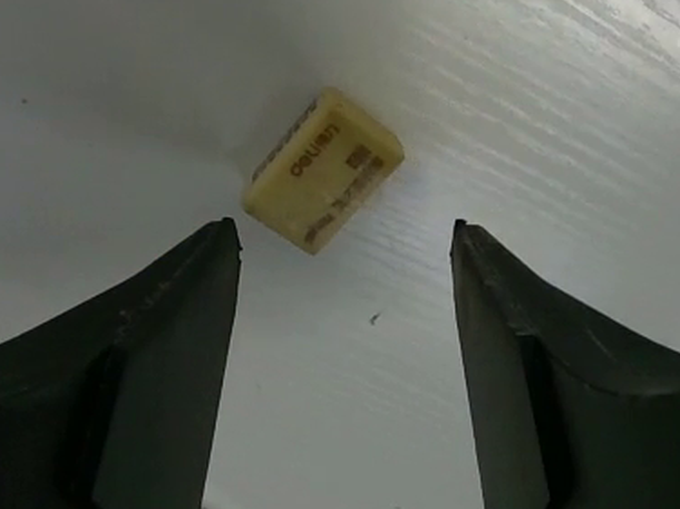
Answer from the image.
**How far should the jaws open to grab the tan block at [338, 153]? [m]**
About 0.023 m.

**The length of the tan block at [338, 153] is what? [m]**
About 0.033 m.

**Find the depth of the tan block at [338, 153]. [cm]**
About 15.4 cm.

